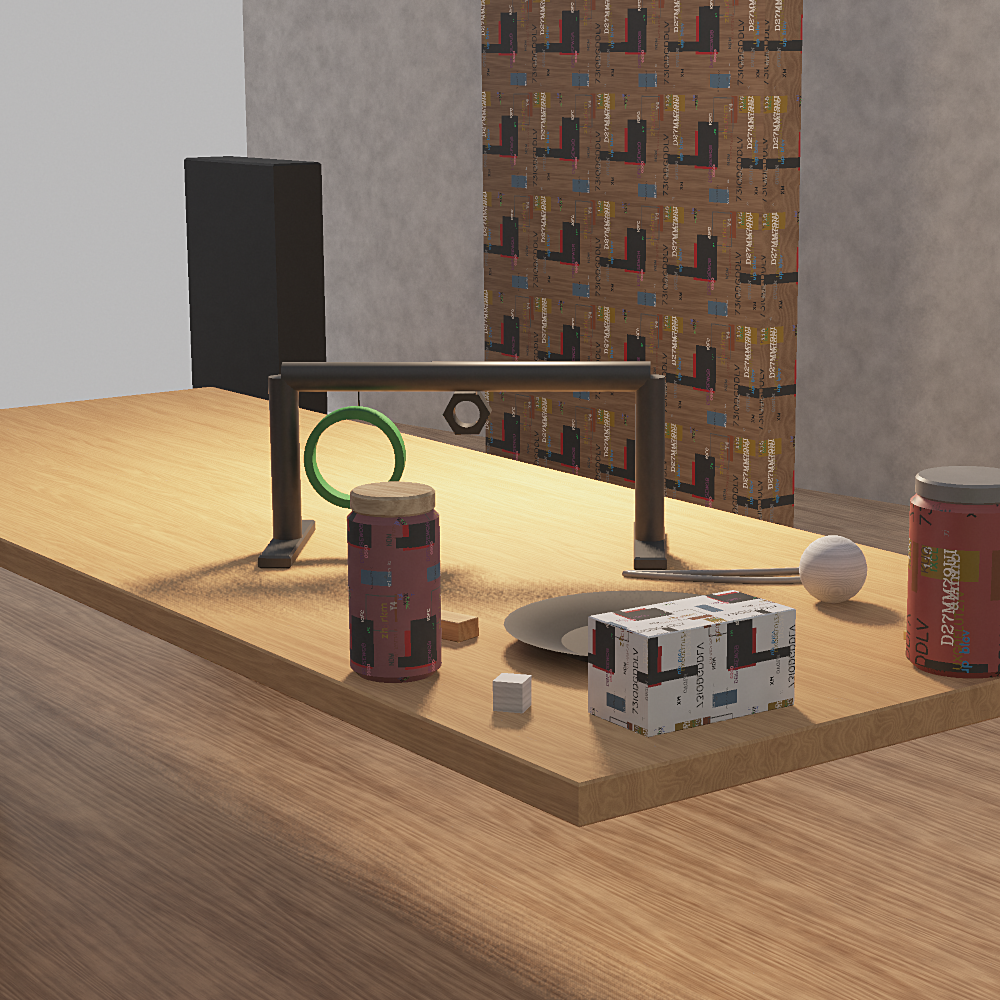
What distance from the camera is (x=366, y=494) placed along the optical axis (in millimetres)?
1617

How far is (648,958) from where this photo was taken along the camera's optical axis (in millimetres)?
2755

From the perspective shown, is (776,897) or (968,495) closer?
(968,495)

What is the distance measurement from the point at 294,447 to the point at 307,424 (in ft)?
2.38

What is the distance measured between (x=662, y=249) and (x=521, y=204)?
17.09 inches

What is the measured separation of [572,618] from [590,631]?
240 mm

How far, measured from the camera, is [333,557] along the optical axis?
2043mm

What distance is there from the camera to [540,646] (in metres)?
1.66

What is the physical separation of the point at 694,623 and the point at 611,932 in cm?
140.0

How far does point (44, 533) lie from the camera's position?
2156 millimetres

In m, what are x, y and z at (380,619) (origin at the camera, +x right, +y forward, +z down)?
(-0.088, 1.621, 0.088)

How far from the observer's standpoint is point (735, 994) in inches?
104.26

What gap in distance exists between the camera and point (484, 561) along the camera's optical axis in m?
2.02

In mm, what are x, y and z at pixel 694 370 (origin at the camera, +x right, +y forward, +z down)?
(348, 3958, -232)

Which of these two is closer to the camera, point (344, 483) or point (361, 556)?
point (361, 556)

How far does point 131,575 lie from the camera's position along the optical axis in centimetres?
197.9

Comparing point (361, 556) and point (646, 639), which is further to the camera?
point (361, 556)
